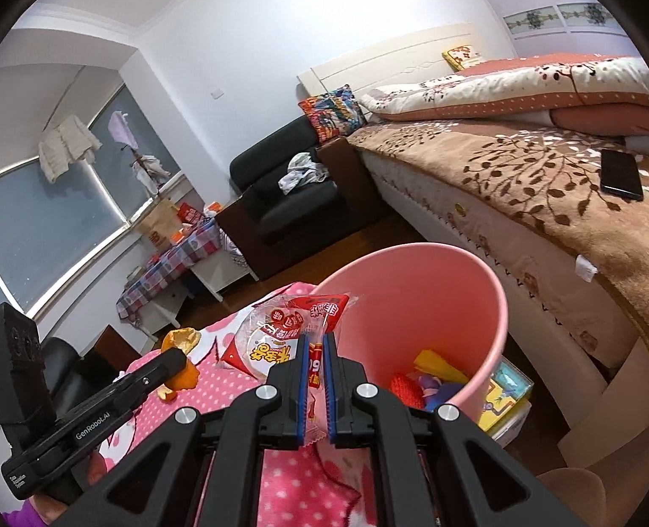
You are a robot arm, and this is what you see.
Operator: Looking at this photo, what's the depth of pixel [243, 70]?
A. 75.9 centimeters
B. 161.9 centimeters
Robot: B.
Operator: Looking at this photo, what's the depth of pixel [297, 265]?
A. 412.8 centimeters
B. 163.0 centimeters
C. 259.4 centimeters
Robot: B.
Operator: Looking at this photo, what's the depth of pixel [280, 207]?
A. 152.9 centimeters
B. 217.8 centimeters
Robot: A.
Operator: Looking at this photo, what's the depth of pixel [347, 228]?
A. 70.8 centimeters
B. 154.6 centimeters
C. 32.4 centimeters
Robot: B.
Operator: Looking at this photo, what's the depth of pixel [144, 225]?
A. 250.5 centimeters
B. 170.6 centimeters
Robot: B.
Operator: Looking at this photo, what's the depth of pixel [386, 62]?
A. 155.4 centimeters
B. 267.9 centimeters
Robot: A.
